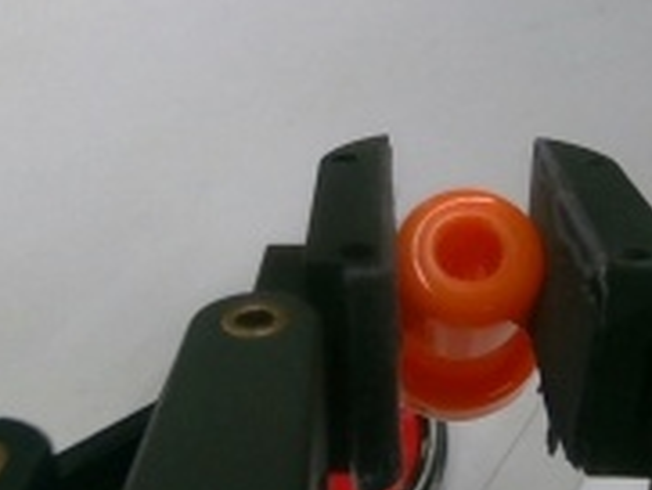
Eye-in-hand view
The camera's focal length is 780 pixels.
The spot at pixel (77, 358) further away than the spot at pixel (300, 181)?
[a] Yes [b] No
[b]

How far does the spot at pixel (192, 142) lie from the point of view of this shot?
[a] 26 centimeters [b] 52 centimeters [c] 73 centimeters [d] 37 centimeters
[a]

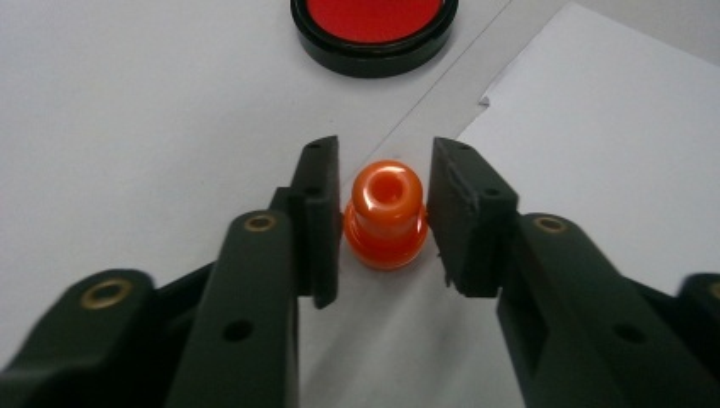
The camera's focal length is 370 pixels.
The spot at pixel (80, 136) further away than the spot at pixel (411, 391)?
[a] Yes [b] No
[a]

How far does the spot at pixel (393, 24) lie from the point of view of this shot?
[a] 14 centimeters [b] 8 centimeters
[a]

